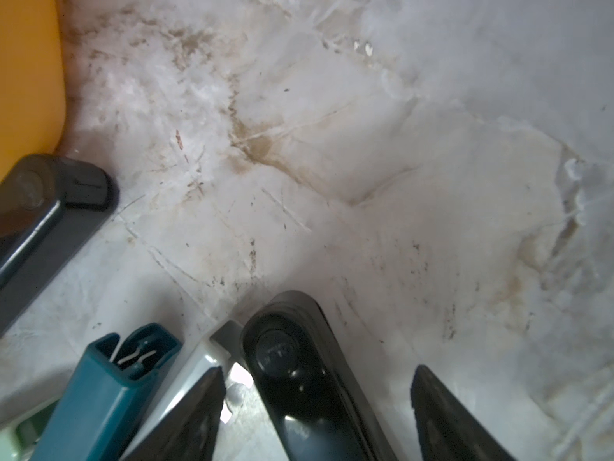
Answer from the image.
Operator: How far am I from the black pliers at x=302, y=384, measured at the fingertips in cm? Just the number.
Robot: 0.8
